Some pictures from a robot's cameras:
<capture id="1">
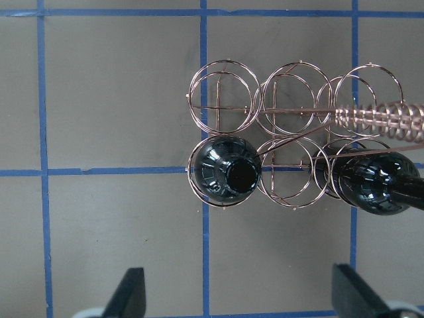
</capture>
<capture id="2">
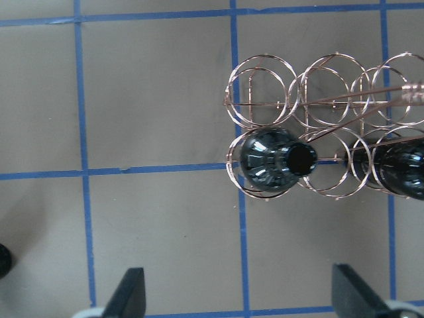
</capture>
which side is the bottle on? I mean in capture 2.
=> Right
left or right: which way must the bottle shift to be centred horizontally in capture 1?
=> Left
